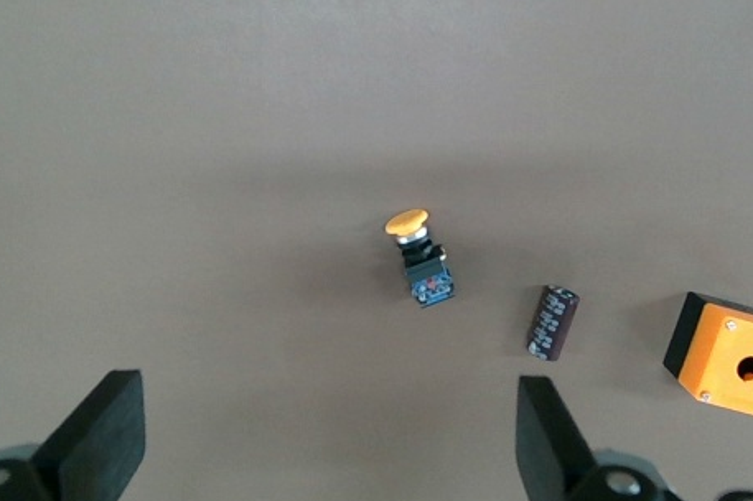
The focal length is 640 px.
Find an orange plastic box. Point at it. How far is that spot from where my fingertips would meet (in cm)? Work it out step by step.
Where the fingertips would meet: pixel (336, 391), depth ≈ 16.4 cm
Orange plastic box: pixel (737, 358), depth ≈ 52.6 cm
Forward = object depth − fingertip depth = 52.6 − 16.4 = 36.2 cm
Right of the fingertips ≈ 31.0 cm
Down from the fingertips ≈ 10.6 cm
Straight-line distance = √(forward² + right² + down²) = √(36.2² + 31.0² + 10.6²) = 48.8 cm
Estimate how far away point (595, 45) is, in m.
0.55
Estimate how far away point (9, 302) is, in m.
0.58
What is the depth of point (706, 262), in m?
0.58
